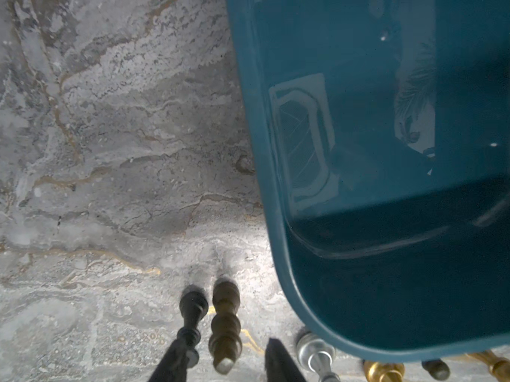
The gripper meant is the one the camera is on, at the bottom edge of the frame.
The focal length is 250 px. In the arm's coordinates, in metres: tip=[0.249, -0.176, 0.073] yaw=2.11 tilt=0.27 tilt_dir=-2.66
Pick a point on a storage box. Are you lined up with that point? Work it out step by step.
Storage box: at (418, 295)
Going straight down, the gripper lands at: (227, 276)
Error right in the picture ≈ 0.087 m
Error up in the picture ≈ 0.010 m, ignoring height (the point only appears below the landing spot because of the viewpoint)
Picture right, in the arm's axes = (cos(yaw), sin(yaw)) = (cos(2.11), sin(2.11)) = (-0.513, 0.858)
Picture up, in the arm's axes = (-sin(yaw), cos(yaw)) = (-0.858, -0.513)
Move = error right × picture right + error up × picture up = 0.087 × (-0.513, 0.858) + 0.010 × (-0.858, -0.513) = (-0.053, 0.070) m
Target = tip + move = (0.249, -0.176) + (-0.053, 0.070) = (0.196, -0.106) m
Length of the move = √((-0.053)² + 0.070²) = 0.088 m
Lined up (within 0.02 m)? 0.088 ≥ 0.02, so no
